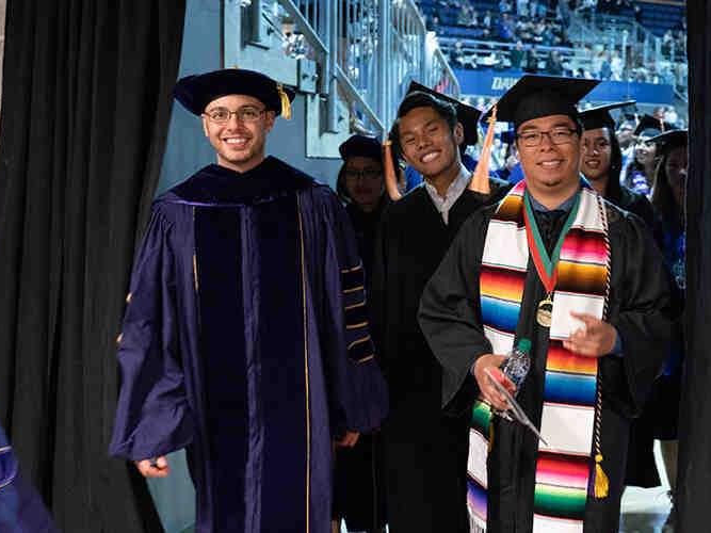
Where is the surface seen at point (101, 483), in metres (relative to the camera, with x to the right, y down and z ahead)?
(-0.96, 0.83, 3.35)

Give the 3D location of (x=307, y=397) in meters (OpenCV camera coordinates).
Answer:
(-0.15, 0.42, 2.82)

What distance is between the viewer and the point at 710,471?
2740 millimetres

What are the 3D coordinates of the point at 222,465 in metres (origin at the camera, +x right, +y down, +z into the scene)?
(-0.42, 0.63, 2.77)

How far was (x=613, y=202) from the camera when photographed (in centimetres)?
383

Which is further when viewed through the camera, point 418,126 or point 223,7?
point 223,7

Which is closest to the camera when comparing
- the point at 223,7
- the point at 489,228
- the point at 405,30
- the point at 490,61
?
the point at 489,228

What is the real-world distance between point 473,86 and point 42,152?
15.8 meters

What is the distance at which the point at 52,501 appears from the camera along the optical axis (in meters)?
3.49

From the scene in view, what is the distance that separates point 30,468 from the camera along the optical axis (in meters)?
3.42

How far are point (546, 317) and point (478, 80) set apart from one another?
16581mm

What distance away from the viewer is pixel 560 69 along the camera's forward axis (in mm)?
19343

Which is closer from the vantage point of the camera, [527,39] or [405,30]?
[405,30]

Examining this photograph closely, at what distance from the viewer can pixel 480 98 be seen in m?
18.6

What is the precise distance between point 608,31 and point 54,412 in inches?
778

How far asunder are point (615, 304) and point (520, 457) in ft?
1.73

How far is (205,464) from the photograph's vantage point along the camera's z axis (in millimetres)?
2782

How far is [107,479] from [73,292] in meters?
0.72

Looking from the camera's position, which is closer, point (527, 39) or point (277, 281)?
point (277, 281)

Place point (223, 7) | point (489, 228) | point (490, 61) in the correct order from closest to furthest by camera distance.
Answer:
point (489, 228)
point (223, 7)
point (490, 61)

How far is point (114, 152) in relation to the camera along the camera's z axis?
3.30 meters

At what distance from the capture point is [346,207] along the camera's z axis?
415 centimetres

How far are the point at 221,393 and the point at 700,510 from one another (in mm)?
1590
